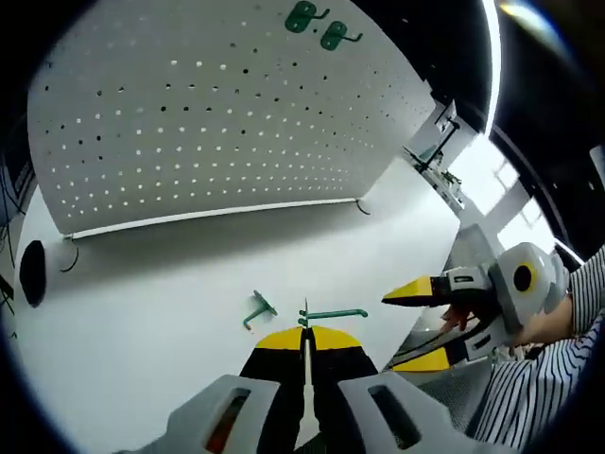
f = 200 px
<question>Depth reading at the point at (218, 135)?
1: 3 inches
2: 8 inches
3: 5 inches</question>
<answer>2</answer>
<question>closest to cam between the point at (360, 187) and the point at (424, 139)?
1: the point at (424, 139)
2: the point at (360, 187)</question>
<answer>2</answer>
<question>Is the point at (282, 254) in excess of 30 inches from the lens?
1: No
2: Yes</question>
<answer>1</answer>
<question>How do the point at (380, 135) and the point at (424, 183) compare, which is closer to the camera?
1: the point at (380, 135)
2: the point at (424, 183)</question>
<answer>1</answer>
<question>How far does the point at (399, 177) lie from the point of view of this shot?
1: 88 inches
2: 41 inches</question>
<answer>2</answer>
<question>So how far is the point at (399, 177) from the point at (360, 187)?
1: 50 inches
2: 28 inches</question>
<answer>2</answer>
